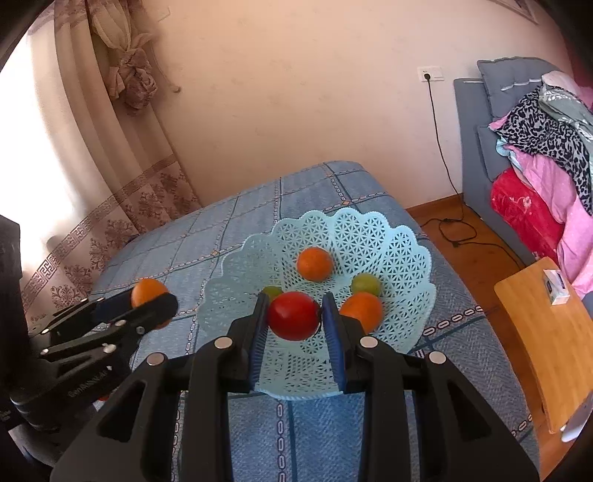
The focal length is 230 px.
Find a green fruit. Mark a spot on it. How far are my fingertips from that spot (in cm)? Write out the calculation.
Where the fingertips would meet: at (295, 306), depth ≈ 12.9 cm
Green fruit: at (366, 284), depth ≈ 20.1 cm
Ahead = object depth - fingertip depth = 20.1 - 12.9 = 7.2 cm
Right of the fingertips ≈ 6.6 cm
Down from the fingertips ≈ 0.1 cm
Distance = sqrt(ahead^2 + right^2 + down^2) = sqrt(7.2^2 + 6.6^2 + 0.1^2) = 9.8 cm
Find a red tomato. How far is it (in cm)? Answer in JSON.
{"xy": [294, 315], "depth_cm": 10.6}
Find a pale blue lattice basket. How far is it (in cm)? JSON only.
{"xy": [400, 245], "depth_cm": 20.4}
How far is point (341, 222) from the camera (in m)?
0.265
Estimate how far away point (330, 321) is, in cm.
9.4
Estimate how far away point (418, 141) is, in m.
1.099
